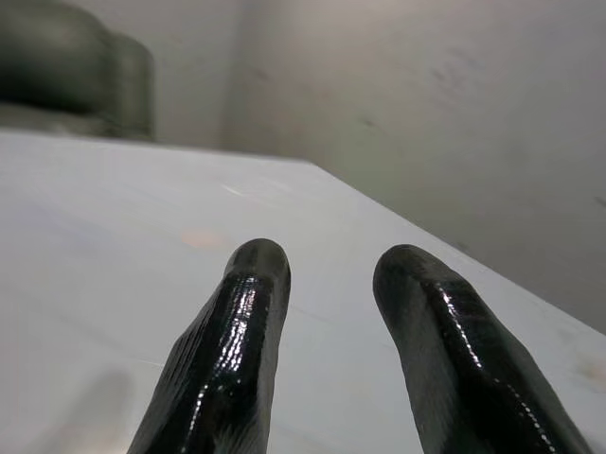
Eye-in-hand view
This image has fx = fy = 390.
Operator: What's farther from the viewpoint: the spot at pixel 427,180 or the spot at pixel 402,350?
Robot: the spot at pixel 427,180
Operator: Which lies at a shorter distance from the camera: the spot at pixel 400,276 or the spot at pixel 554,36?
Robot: the spot at pixel 400,276
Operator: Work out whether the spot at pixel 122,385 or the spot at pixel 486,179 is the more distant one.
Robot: the spot at pixel 486,179
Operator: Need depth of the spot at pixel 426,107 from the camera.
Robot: 92.4 cm
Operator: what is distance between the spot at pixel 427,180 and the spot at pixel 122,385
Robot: 82.6 cm
